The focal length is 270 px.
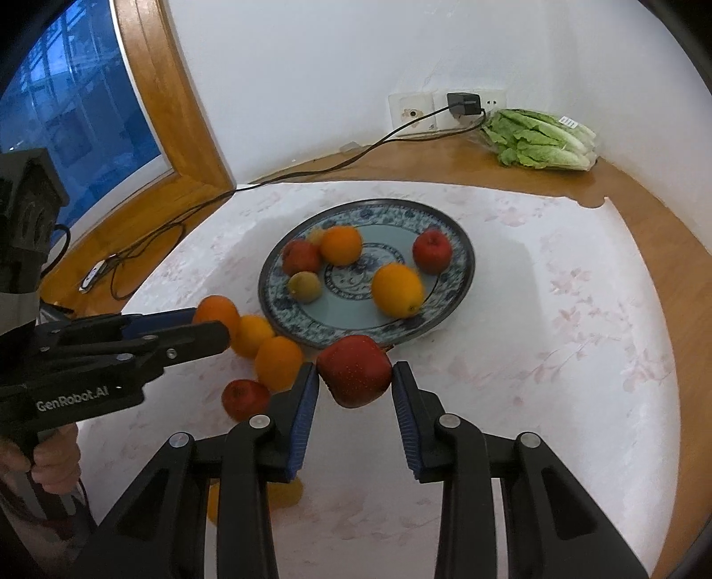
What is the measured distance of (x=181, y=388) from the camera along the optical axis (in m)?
0.18

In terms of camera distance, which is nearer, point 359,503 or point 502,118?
point 359,503

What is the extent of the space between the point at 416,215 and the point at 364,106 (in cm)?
32.6

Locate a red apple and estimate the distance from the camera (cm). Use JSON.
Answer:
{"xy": [355, 371], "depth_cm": 10.8}

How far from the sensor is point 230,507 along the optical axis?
0.04 metres

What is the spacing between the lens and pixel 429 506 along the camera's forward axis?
108mm

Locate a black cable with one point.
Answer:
(318, 172)

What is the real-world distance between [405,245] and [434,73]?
424mm

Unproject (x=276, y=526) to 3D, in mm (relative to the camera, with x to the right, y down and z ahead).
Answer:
(-45, 128, 111)

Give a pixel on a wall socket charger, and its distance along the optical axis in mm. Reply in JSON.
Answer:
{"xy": [465, 105], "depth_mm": 365}

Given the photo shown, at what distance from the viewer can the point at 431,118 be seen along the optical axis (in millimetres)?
439

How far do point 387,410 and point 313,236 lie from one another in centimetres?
15.8

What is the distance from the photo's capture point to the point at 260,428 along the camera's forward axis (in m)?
0.07

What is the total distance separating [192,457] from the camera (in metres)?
0.06

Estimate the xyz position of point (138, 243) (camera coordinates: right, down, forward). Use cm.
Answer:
(-47.5, -12.2, 45.0)

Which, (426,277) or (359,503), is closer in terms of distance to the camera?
(359,503)

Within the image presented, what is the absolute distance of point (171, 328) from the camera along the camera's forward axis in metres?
0.12

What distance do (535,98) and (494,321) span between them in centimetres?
62.4

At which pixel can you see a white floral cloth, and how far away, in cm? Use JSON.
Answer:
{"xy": [556, 356], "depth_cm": 14.0}

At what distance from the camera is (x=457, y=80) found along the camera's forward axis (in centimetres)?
38.6

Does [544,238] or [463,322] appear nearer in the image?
[463,322]
